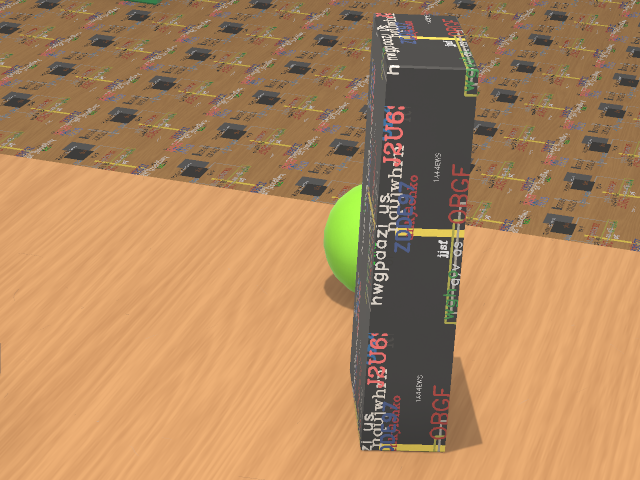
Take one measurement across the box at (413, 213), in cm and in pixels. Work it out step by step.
Physical size ≈ 19.3 cm
Endpoints: (398, 450), (427, 15)
Apparent size = √((427 - 398)² + (450 - 15)²) = 436 px
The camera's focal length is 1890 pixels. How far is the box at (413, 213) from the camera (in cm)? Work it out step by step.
Distance = focal length × physical size / apparent size = 1890 × 19.3 / 436 = 83.7 cm
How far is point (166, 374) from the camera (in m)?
0.90
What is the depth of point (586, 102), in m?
3.35
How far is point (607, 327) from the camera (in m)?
0.98
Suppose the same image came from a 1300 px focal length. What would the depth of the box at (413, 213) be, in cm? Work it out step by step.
Distance = focal length × physical size / apparent size = 1300 × 19.3 / 436 = 57.5 cm
